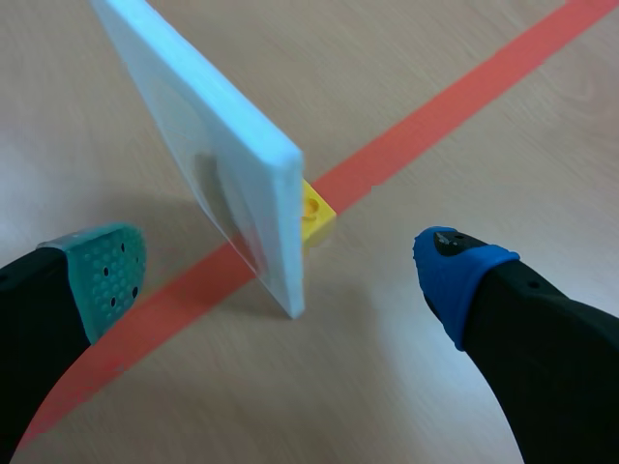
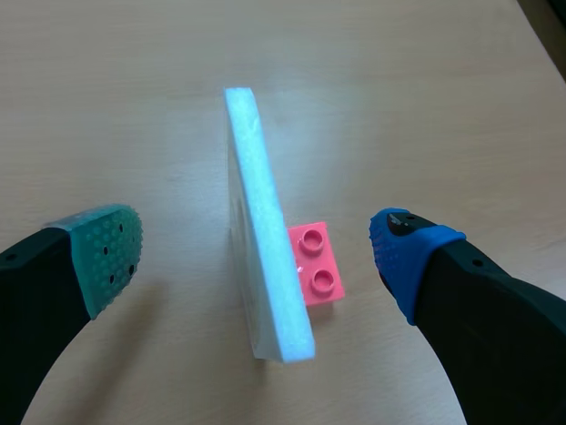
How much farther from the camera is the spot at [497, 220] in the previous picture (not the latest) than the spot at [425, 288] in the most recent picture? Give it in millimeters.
72 millimetres
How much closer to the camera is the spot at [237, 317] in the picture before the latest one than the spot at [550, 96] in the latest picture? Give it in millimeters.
58 millimetres
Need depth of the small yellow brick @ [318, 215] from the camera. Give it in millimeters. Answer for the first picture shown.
approx. 152 millimetres
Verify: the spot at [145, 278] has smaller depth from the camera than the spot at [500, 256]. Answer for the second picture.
yes
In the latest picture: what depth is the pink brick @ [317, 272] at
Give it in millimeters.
approx. 146 millimetres
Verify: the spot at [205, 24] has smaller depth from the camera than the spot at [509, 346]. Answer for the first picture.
no
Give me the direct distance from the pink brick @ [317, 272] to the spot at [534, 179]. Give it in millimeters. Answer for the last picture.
approx. 139 millimetres
